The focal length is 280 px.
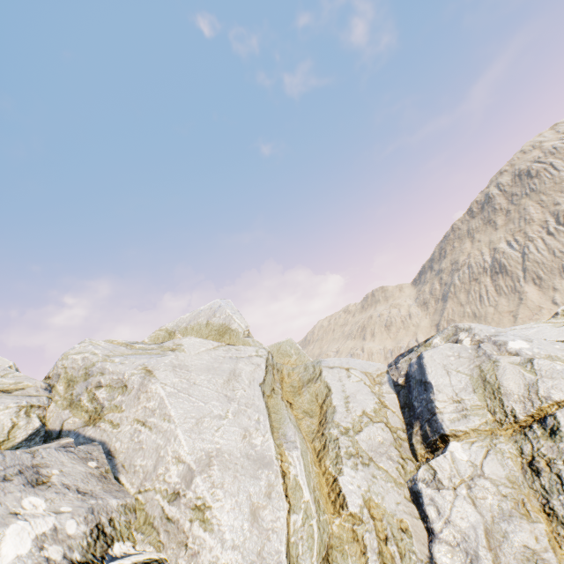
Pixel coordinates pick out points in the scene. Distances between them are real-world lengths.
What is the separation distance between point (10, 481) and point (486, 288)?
250 feet

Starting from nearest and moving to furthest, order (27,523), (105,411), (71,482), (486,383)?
(27,523) → (71,482) → (105,411) → (486,383)

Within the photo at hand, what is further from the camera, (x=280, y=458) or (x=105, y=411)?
(x=105, y=411)

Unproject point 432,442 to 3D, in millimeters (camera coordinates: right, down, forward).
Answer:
(4287, 4589, 8047)

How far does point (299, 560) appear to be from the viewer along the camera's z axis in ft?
17.0

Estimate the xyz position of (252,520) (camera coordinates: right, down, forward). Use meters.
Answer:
(-0.55, 4.46, 5.28)

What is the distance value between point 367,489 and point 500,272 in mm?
71331

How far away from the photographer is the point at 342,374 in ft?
36.0

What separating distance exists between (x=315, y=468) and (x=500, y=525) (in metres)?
3.95

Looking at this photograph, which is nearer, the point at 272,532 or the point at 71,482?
the point at 272,532

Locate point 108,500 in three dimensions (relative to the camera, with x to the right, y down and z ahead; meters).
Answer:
(-3.43, 4.32, 5.59)

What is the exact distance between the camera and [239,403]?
791 centimetres

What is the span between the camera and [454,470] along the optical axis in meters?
6.86

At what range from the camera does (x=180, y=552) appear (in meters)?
4.95

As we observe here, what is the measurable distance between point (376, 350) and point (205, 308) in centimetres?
7523

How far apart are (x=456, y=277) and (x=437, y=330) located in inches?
682

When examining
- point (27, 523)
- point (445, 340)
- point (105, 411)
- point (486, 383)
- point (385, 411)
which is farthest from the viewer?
point (445, 340)

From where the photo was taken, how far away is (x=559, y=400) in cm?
673

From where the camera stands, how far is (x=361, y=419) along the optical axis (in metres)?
9.06

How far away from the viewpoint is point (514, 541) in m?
5.55

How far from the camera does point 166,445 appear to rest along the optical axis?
6.30 meters

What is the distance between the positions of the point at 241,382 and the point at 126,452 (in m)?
3.34
